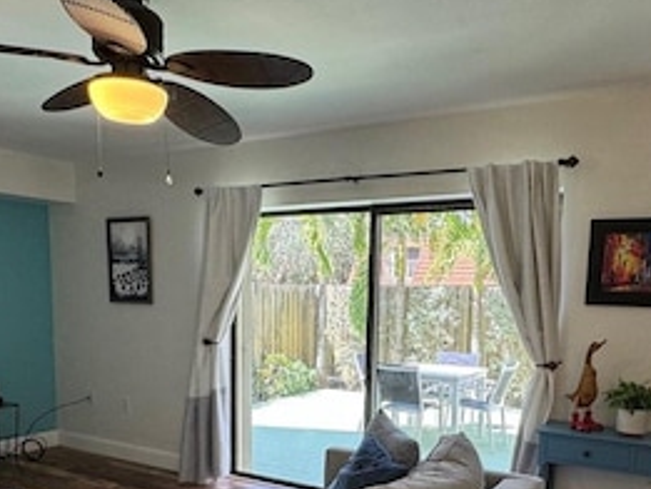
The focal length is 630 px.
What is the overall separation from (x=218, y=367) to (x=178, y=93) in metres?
2.36

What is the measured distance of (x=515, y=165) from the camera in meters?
3.38

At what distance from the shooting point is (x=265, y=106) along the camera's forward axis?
3.62 metres

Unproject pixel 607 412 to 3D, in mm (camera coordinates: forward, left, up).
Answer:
(3070, -1423, -864)

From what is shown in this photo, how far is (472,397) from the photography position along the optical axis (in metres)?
3.74

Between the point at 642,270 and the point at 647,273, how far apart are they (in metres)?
0.03

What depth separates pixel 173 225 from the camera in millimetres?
4725

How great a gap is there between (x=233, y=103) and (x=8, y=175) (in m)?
2.17

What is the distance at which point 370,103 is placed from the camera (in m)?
3.57

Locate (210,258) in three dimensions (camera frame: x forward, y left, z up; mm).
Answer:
(4381, 774, -142)

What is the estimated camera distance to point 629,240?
3.12 m

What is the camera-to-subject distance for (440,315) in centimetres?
381

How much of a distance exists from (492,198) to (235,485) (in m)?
2.50

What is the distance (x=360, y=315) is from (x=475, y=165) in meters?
1.16

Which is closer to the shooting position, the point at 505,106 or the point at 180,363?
the point at 505,106

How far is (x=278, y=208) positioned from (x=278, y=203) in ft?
0.13

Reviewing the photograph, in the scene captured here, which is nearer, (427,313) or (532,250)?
(532,250)

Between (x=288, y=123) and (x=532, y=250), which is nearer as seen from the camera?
(x=532, y=250)

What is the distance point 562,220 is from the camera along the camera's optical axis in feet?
10.9

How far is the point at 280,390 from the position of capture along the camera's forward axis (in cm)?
460

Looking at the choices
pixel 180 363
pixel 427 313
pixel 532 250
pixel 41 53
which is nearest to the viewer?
pixel 41 53

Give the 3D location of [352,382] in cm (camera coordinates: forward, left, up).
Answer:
(418, -19, -96)

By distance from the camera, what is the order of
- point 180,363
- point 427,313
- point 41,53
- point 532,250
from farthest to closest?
point 180,363 > point 427,313 > point 532,250 > point 41,53
